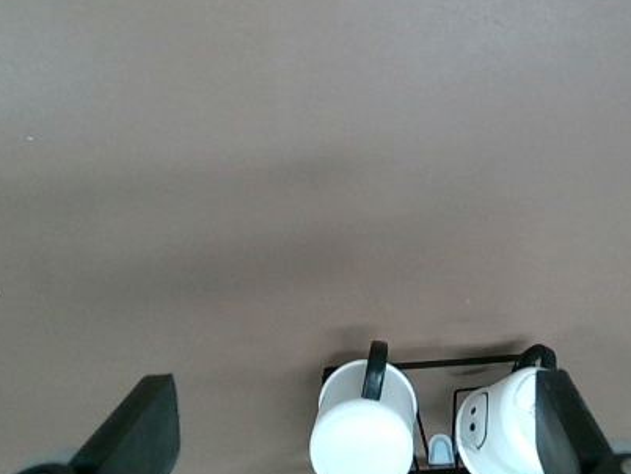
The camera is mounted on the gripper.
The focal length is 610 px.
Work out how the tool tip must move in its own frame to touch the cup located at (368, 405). left 0.4 inches, down 7.2 inches, forward 12.7 inches
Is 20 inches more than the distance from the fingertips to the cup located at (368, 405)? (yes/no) yes
